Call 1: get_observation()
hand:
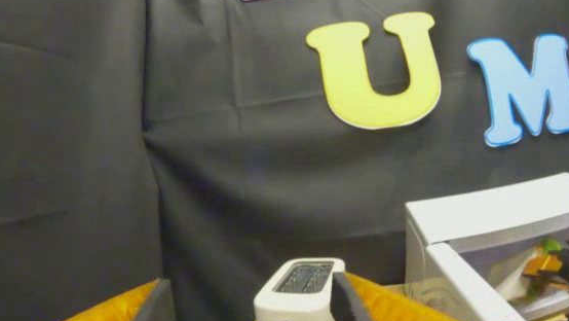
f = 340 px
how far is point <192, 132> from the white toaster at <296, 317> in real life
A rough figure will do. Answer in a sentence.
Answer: As the crow flies, the white toaster at <296, 317> to point <192, 132> is 597 mm.
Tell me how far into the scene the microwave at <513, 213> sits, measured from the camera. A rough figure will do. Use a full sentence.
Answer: The distance from the camera to the microwave at <513, 213> comes out to 465 mm.
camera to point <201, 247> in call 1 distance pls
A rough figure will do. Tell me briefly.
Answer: The scene depth at point <201, 247> in call 1 is 874 mm.
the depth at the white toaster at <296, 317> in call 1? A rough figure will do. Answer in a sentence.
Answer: The scene depth at the white toaster at <296, 317> in call 1 is 464 mm.
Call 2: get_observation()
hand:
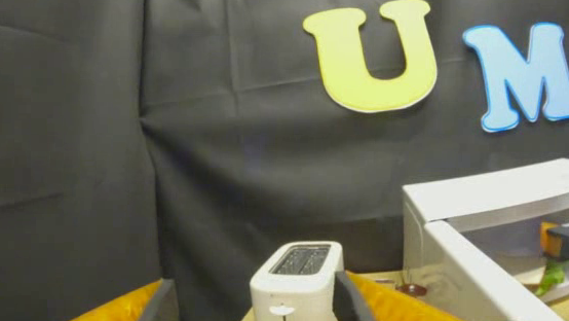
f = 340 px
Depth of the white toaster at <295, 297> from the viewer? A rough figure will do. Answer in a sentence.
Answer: From the lens, the white toaster at <295, 297> is about 464 mm away.
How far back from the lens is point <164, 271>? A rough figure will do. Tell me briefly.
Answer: The camera is separated from point <164, 271> by 890 mm.
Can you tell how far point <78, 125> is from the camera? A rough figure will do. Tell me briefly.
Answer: From the lens, point <78, 125> is about 648 mm away.
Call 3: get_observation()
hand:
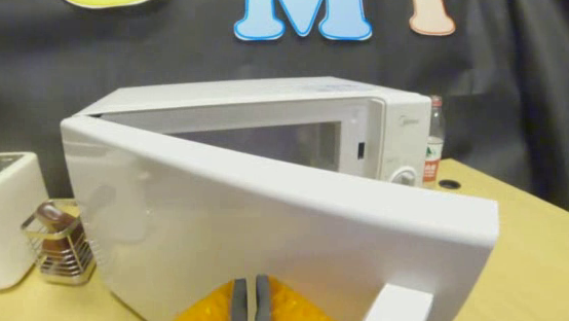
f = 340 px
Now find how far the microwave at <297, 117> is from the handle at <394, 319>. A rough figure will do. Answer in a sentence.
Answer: The microwave at <297, 117> lies at a distance from the handle at <394, 319> of about 286 mm.
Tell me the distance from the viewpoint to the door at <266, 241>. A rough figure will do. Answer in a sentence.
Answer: The door at <266, 241> has a depth from the camera of 155 mm.
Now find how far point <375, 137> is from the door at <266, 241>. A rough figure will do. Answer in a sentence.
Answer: The 3D distance between the door at <266, 241> and point <375, 137> comes to 284 mm.
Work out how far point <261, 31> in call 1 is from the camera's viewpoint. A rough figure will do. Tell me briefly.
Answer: The depth of point <261, 31> in call 1 is 873 mm.
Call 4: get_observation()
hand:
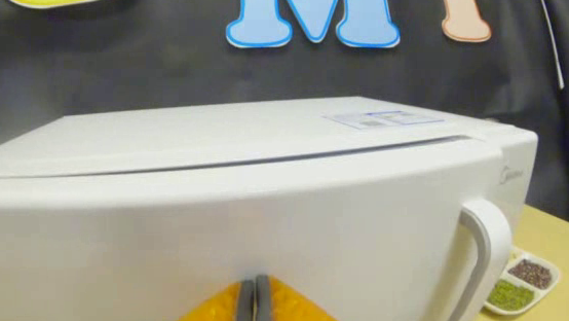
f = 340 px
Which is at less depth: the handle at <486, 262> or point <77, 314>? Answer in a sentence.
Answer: Of the handle at <486, 262> and point <77, 314>, nearest the camera position is point <77, 314>.
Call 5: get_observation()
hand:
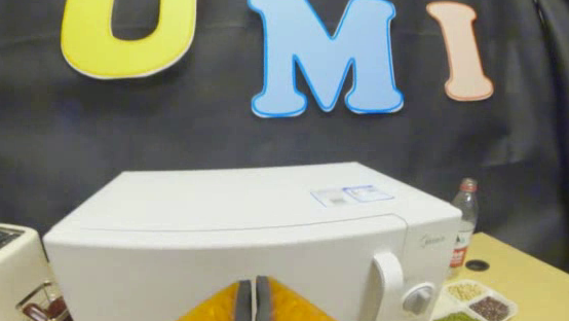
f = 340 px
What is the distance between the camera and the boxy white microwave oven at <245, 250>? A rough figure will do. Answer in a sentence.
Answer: Along the camera's viewing axis, the boxy white microwave oven at <245, 250> is 277 mm out.
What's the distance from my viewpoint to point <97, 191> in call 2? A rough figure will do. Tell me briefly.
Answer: The depth of point <97, 191> in call 2 is 674 mm.
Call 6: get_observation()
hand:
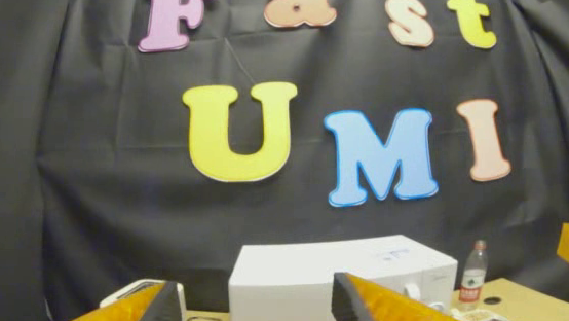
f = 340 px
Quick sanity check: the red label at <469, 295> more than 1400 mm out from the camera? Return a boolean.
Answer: False
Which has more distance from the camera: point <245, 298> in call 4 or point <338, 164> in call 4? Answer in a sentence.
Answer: Of point <338, 164> in call 4 and point <245, 298> in call 4, the more remote from the camera is point <338, 164> in call 4.
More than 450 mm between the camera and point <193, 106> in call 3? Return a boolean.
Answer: False
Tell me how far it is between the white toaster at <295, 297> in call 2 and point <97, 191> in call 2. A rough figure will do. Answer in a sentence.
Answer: The vector from the white toaster at <295, 297> in call 2 to point <97, 191> in call 2 has a length of 520 mm.
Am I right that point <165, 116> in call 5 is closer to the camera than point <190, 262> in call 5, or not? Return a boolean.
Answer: False
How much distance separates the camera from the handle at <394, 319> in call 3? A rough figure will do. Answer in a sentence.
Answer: The depth of the handle at <394, 319> in call 3 is 111 mm.
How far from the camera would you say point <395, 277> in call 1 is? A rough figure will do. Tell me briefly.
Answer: Point <395, 277> in call 1 is at a depth of 789 mm.
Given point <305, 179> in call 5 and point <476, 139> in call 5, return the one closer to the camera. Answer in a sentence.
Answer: Between point <305, 179> in call 5 and point <476, 139> in call 5, the lens is nearest to point <305, 179> in call 5.
